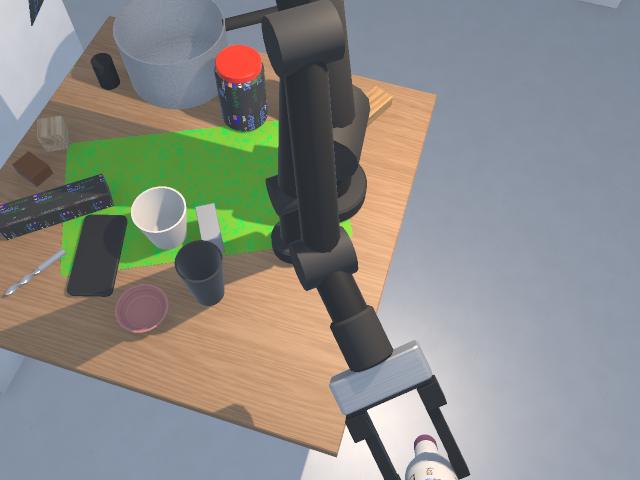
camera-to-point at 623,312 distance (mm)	1578
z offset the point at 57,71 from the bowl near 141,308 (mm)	391
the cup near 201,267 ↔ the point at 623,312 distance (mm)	1218
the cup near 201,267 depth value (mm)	902
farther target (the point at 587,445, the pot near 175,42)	point at 587,445
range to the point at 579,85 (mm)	1977
